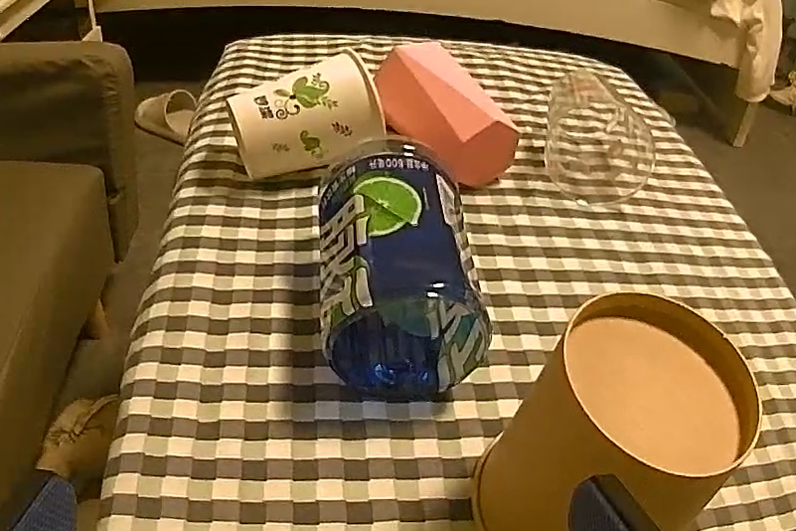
Which direction should the white printed paper cup at (302, 119) be pushed, away from the camera or toward the camera, so it ends up the same distance from the lens as the brown paper cup at (644, 398)? Return JSON.

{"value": "toward the camera"}

After mirroring the image top-to-bottom, which would appear higher, the white printed paper cup at (302, 119) or the brown paper cup at (644, 398)? Return JSON.

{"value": "the brown paper cup"}

Printed on a clear overhead transparency and flipped over, which side of the brown paper cup at (644, 398) would the white printed paper cup at (302, 119) show up on, left or right? Return JSON.

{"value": "right"}

If a robot used the brown paper cup at (644, 398)'s position as its estimate of where the white printed paper cup at (302, 119) is, which way would that estimate be off in the image, left or right? Return JSON.

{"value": "right"}

